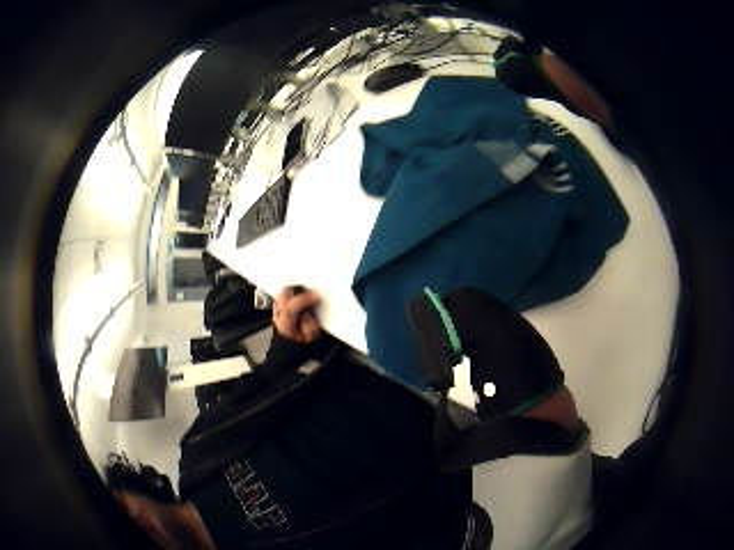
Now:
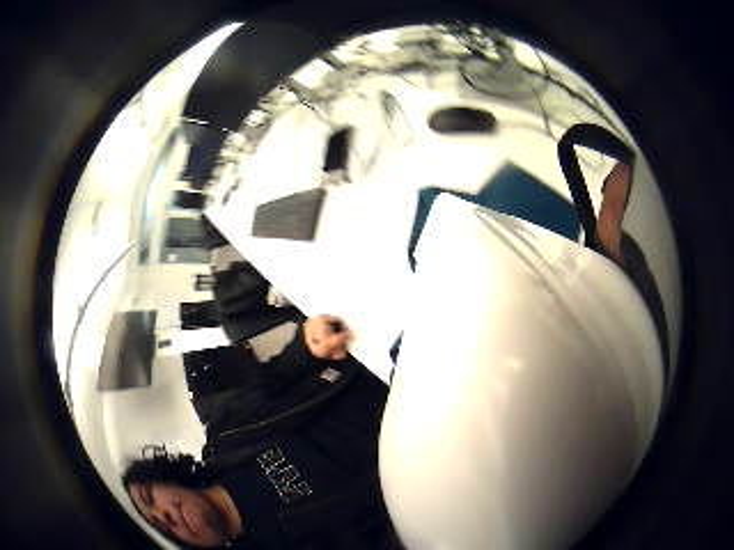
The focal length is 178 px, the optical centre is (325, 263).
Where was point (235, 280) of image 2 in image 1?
[222, 291]
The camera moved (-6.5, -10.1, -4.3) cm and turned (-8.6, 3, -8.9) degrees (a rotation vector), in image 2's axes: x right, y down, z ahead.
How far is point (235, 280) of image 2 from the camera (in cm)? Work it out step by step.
In image 1: (222, 291)
Lens distortion: too large to triangulate
Depth ≈ 54.8 cm
